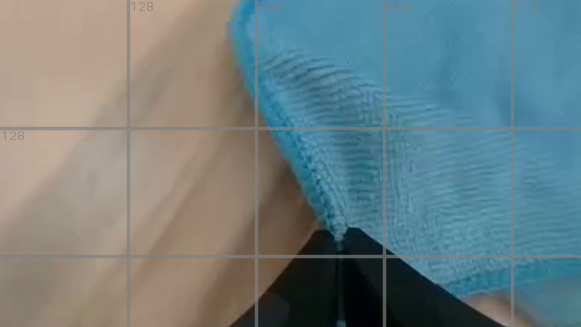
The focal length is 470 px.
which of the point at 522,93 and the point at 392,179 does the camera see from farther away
The point at 522,93, by depth.

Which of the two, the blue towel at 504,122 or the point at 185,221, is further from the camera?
The blue towel at 504,122, by depth.

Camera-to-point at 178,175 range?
Somewhere near 13.4 cm.

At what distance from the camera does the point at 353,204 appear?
It's about 13.9 cm away.

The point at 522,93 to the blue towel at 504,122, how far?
My estimate is 1.5 cm.

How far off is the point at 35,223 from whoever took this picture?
It's 12.2 cm away.

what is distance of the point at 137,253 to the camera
It's 12.7 cm away.

